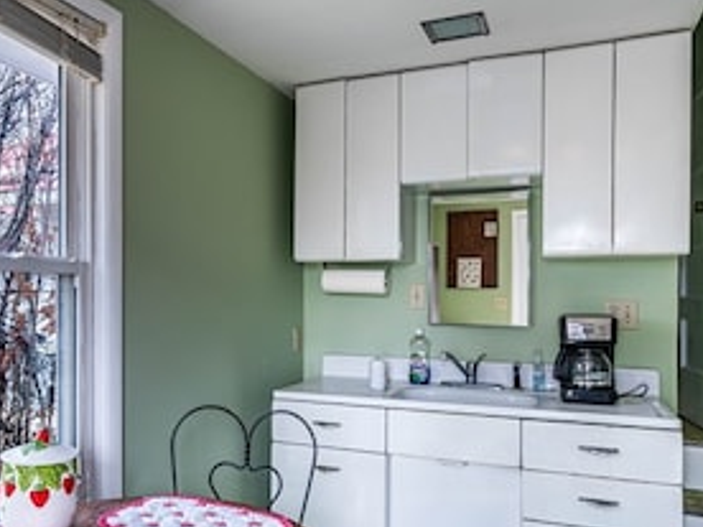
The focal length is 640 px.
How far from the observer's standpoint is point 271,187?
3.06 metres

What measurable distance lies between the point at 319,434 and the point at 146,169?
132 centimetres

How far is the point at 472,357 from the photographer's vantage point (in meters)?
3.11

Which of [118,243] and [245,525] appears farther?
[118,243]

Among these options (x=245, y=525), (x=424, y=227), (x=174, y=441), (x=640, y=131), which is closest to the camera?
(x=245, y=525)

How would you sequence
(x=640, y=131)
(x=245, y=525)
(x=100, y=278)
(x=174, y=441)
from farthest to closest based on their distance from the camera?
(x=640, y=131) > (x=174, y=441) > (x=100, y=278) > (x=245, y=525)

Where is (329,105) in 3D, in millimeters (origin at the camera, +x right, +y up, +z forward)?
(-136, 747, 3113)

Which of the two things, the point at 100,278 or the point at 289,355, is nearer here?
the point at 100,278

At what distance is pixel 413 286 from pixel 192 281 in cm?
121

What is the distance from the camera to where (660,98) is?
8.82 ft

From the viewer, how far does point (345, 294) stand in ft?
10.8

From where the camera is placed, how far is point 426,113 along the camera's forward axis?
297cm

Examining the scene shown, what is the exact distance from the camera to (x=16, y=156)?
1.65 meters

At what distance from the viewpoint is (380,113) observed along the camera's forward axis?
303 centimetres

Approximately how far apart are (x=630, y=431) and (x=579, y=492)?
280 mm

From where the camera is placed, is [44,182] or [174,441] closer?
[44,182]

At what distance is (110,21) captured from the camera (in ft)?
6.38

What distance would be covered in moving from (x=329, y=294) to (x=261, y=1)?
1525 millimetres

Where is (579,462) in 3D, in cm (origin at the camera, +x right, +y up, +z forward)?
(79, -72, 238)

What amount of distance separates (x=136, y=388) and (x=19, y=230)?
0.67 metres

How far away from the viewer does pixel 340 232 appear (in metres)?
3.07

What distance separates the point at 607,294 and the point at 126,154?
2116mm

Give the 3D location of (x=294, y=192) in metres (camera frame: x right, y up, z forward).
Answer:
(-0.32, 0.35, 3.21)
